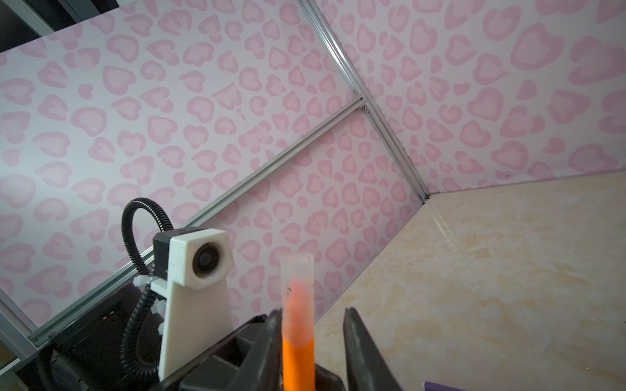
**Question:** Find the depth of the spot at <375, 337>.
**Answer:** roughly 16.6 in

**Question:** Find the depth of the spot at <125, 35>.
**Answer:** roughly 22.7 in

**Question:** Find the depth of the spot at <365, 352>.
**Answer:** roughly 2.7 in

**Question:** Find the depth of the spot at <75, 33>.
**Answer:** roughly 21.4 in

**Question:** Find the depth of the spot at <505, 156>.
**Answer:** roughly 21.1 in

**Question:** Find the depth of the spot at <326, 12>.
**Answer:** roughly 27.9 in

